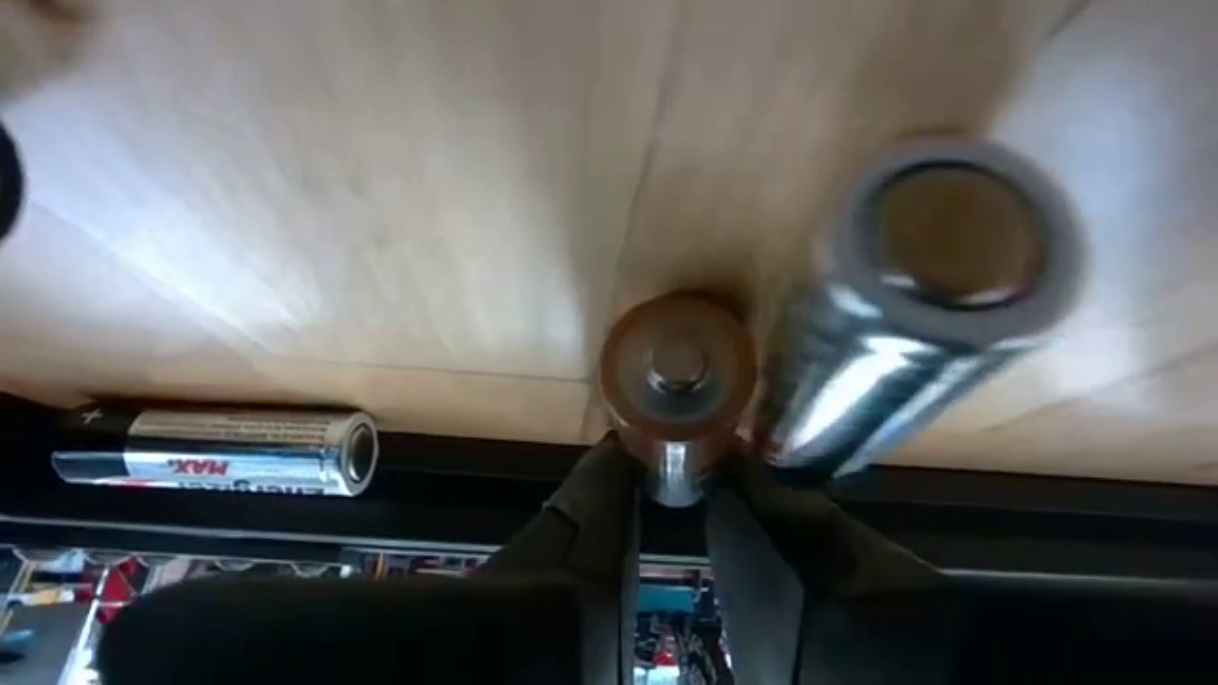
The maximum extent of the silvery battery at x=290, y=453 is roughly 0.051 metres.
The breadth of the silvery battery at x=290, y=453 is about 0.013 metres.
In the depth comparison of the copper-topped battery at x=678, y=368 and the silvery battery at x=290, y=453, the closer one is the copper-topped battery.
